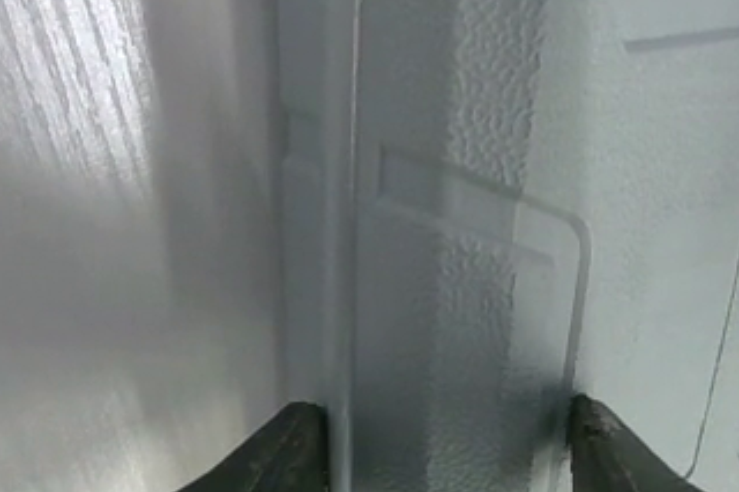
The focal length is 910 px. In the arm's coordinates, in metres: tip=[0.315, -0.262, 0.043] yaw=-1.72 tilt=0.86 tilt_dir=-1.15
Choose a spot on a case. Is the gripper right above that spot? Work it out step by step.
Case: pixel (613, 77)
Spot straight below the gripper: (444, 424)
Error right in the image: about 0.017 m
Error up in the image: about 0.056 m
Image right, in the arm's axes = (cos(yaw), sin(yaw)) = (cos(-1.72), sin(-1.72)) = (-0.149, -0.989)
Image up, in the arm's axes = (-sin(yaw), cos(yaw)) = (0.989, -0.149)
Move = error right * image right + error up * image up = 0.017 * (-0.149, -0.989) + 0.056 * (0.989, -0.149) = (0.053, -0.025) m
New position = tip + move = (0.315, -0.262) + (0.053, -0.025) = (0.368, -0.287) m
Length of the move = sqrt(0.053^2 + (-0.025)^2) = 0.059 m
Lined up (within 0.02 m)? 0.059 >= 0.02, so no
